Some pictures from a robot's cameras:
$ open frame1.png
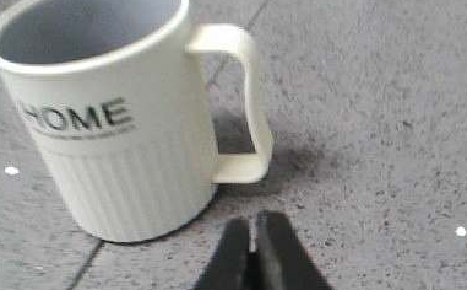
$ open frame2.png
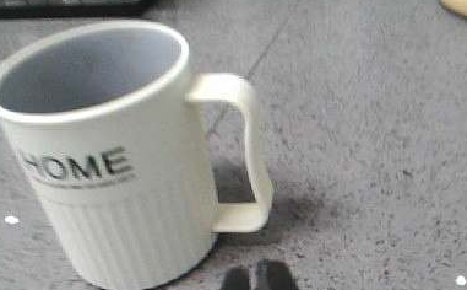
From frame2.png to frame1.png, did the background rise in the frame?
Yes

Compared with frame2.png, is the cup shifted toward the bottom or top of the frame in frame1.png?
Top

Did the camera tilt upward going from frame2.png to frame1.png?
No

